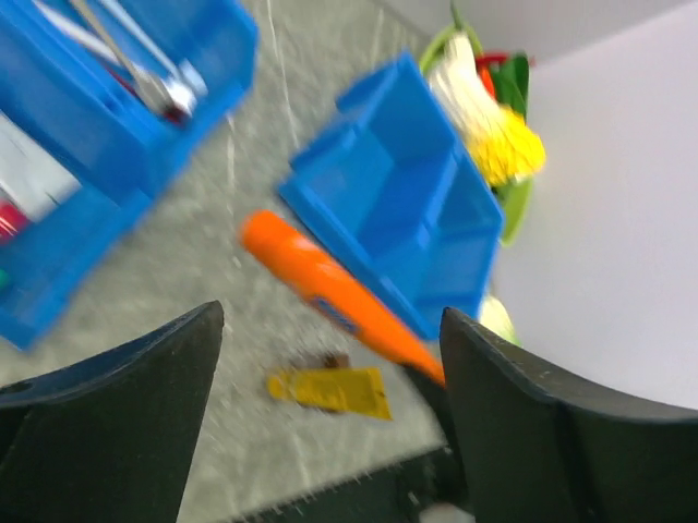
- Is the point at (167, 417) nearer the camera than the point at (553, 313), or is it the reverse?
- The point at (167, 417).
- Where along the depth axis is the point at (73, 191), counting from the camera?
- 13.7 in.
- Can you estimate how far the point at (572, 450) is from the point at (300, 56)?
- 23.2 in.
